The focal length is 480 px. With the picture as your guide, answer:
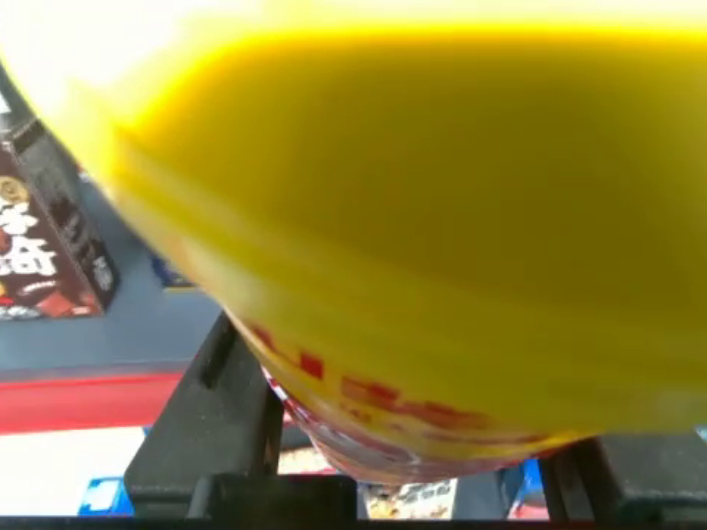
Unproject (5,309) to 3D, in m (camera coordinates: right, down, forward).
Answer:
(-0.251, 0.032, 0.348)

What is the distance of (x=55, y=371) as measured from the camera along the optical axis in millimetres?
322

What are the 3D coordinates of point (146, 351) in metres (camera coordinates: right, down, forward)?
(-0.142, 0.059, 0.330)

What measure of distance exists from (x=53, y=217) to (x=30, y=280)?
6.1cm

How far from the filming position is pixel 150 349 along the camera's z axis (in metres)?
0.331

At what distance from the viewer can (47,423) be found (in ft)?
1.087

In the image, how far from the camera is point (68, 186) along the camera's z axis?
12.48 inches

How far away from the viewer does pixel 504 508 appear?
0.591m

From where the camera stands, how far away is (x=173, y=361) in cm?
32.3

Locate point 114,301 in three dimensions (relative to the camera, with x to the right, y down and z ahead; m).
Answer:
(-0.182, 0.027, 0.367)

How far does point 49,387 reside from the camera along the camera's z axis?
0.321 meters

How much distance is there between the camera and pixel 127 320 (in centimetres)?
35.2

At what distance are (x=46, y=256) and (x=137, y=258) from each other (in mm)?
87

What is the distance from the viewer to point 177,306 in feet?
1.178

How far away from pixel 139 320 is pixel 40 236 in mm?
85
